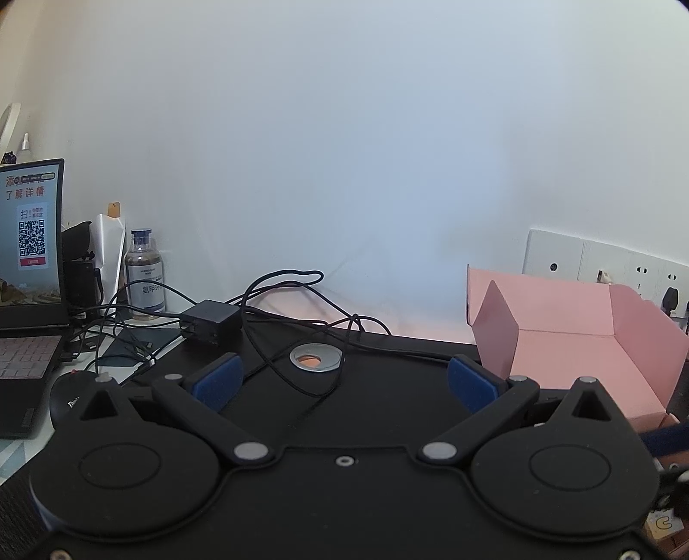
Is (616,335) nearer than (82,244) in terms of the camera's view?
Yes

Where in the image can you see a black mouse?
(71, 399)

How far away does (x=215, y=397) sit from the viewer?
0.107m

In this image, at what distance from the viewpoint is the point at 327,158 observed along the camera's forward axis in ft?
1.290

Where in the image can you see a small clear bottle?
(144,276)

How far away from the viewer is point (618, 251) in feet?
1.080

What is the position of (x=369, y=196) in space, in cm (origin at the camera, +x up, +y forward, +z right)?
(10.5, 39.4, 3.1)

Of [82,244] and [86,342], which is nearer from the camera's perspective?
[86,342]

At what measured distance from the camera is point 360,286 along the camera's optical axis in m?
0.422

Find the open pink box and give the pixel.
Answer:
(573, 349)

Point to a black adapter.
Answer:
(210, 321)

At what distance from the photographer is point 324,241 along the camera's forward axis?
0.419m

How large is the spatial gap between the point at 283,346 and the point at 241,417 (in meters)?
0.124

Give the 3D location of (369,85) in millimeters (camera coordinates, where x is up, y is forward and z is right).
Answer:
(249, 360, 31)

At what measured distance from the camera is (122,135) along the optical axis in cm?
44.3

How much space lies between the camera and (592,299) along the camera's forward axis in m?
0.245

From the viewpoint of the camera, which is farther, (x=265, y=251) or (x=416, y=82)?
(x=265, y=251)

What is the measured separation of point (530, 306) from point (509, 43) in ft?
1.145

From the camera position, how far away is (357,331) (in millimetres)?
403

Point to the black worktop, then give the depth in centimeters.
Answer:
[388,388], 29.3 centimeters

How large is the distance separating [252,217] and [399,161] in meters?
0.212

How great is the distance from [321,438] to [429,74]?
1.373 ft

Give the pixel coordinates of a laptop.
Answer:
[26, 276]
